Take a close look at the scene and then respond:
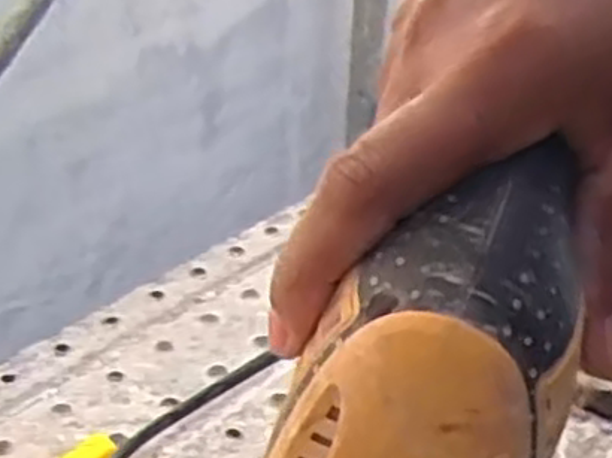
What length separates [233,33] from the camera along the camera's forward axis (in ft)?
4.03

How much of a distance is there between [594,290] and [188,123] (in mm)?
993

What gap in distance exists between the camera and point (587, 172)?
24.6cm

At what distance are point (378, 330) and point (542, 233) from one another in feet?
0.15

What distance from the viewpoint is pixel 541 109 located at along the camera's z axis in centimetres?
22.5

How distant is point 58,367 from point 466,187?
514 mm

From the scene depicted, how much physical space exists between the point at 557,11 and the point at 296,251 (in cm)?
7.6

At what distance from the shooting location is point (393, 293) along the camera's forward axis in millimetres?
210

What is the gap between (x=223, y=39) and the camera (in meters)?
1.22

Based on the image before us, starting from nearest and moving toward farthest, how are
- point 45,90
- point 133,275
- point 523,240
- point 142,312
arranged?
point 523,240 → point 142,312 → point 45,90 → point 133,275

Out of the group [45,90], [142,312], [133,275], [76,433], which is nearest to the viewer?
[76,433]

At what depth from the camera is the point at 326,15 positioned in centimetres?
140.6

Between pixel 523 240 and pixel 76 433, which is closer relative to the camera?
pixel 523 240

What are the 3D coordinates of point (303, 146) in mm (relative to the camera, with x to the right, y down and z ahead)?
(-4, -117, 1474)

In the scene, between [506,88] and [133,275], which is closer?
[506,88]

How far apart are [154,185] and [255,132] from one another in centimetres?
20.5

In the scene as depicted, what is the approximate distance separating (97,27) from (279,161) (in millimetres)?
461

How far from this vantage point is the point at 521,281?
8.30 inches

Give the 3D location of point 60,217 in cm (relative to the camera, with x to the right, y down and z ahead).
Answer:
(-26.5, -1.3, 107.5)

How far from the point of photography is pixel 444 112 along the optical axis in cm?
22.0

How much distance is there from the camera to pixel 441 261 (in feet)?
0.69

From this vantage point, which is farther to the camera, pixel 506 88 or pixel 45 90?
pixel 45 90

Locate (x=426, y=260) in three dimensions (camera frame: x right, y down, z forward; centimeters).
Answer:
(2.5, 0.7, 21.2)
